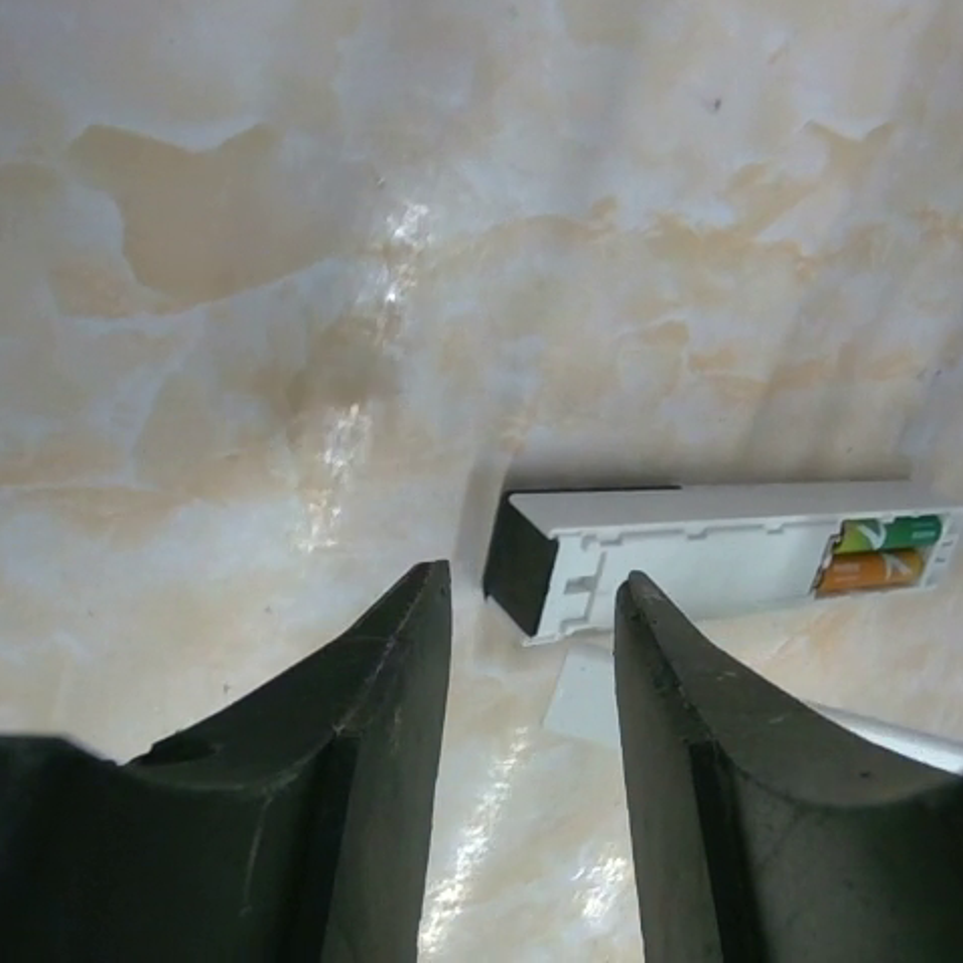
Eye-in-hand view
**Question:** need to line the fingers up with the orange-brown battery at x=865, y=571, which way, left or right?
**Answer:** Right, as far as I can tell.

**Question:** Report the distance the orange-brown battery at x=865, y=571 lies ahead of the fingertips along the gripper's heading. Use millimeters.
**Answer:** 58 mm forward.

